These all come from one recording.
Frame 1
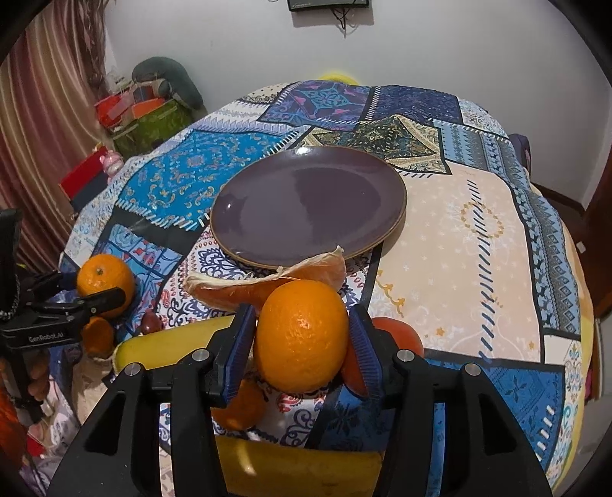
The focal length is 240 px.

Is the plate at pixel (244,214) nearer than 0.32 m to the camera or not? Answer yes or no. yes
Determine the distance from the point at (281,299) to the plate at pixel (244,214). 0.148 m
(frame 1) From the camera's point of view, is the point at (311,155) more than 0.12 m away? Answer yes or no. yes
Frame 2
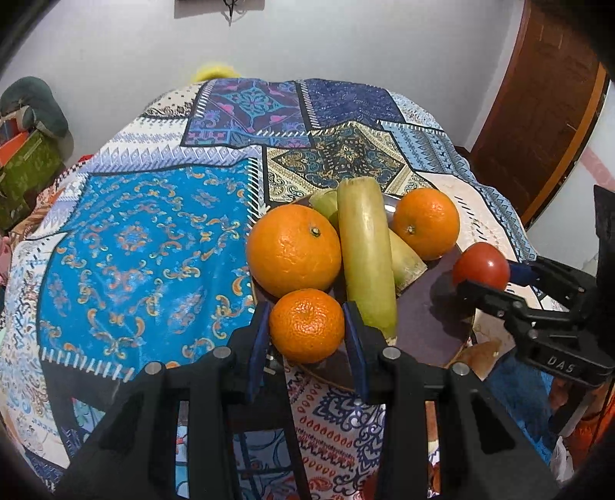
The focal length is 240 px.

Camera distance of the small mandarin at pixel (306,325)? 0.103 m
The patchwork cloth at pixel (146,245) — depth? 0.175 m
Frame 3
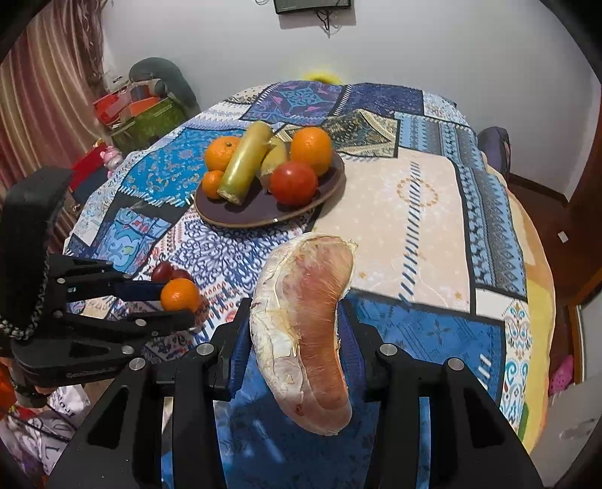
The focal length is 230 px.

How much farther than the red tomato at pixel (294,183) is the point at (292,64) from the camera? 0.802 m
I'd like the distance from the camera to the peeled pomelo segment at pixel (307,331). 0.100 m
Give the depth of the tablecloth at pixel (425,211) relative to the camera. 0.227 m
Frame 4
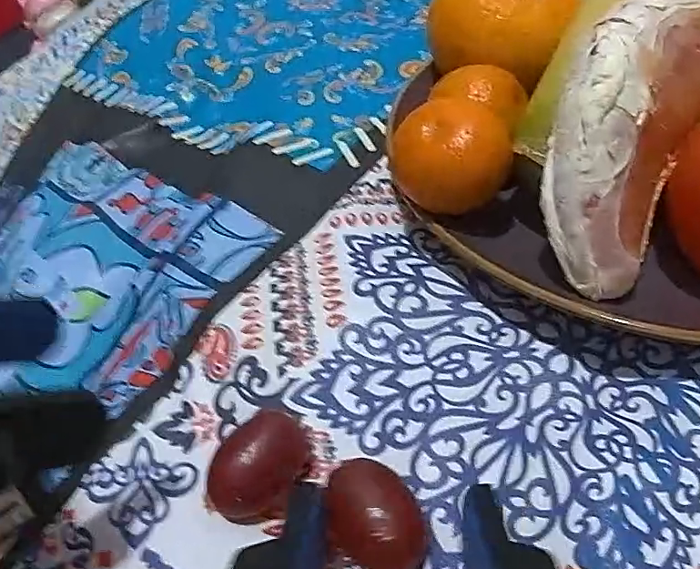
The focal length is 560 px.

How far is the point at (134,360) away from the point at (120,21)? 0.245 m
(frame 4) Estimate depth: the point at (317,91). 0.229 m
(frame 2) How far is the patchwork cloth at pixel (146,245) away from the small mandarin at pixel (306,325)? 0.164 m
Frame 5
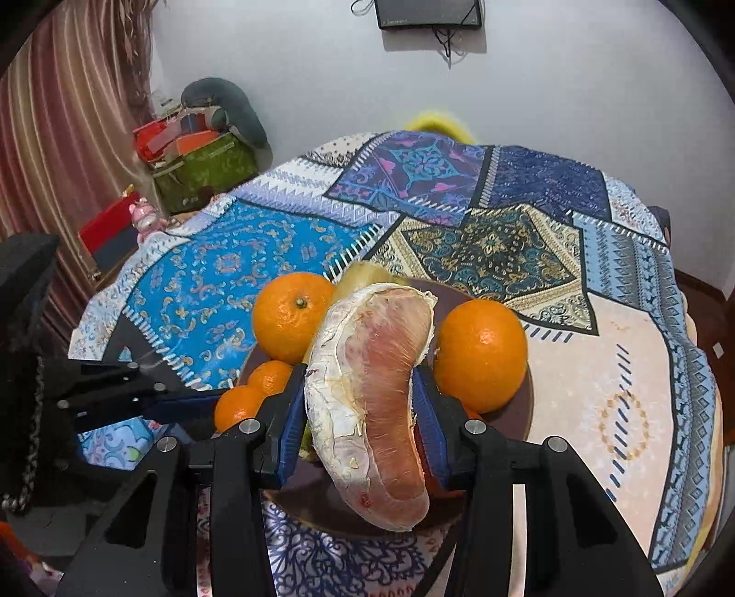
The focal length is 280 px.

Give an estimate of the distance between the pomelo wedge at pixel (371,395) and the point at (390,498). 0.040 m
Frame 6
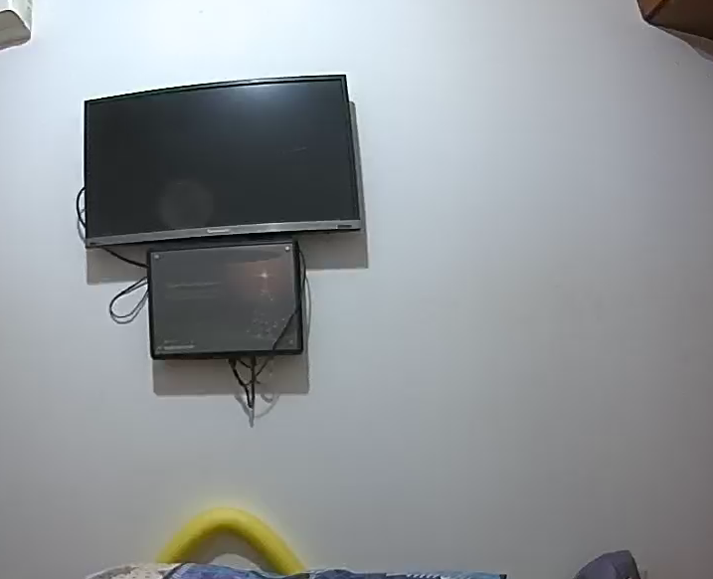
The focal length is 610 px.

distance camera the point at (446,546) 1.562 m
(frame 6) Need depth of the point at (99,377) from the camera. 1.542 m
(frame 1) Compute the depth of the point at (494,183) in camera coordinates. 0.221 m
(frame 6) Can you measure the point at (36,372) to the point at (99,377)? 0.194 m
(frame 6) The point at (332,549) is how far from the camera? 1.539 m
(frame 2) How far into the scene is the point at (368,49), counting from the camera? 0.913 m
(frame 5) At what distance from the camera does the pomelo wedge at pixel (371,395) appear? 0.102 m
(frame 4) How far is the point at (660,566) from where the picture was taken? 0.098 m
